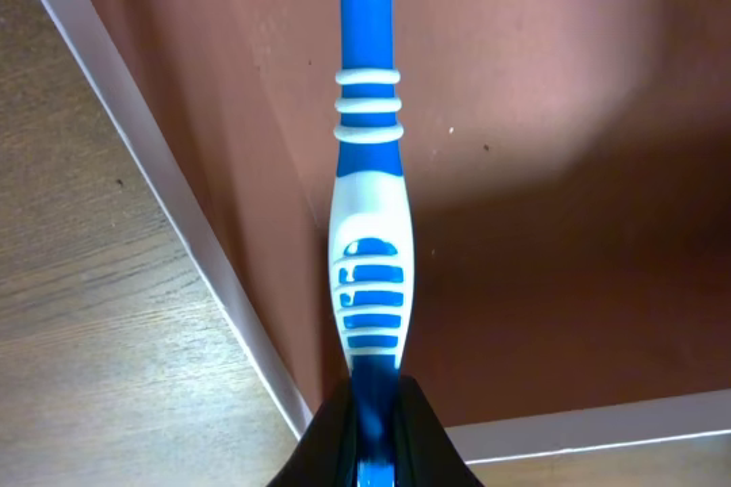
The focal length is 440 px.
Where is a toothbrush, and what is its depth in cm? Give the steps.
Pixel: (371, 265)
Edges: (329, 243), (412, 243)
Size in pixels = 412 - 329 = 83 px
Physical size ~ 1.4 cm
Depth = focal length * physical size / size in pixels = 440 * 1.4 / 83 = 7.4 cm
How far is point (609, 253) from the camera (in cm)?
20.4
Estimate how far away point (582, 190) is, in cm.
18.9
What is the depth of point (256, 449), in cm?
30.0
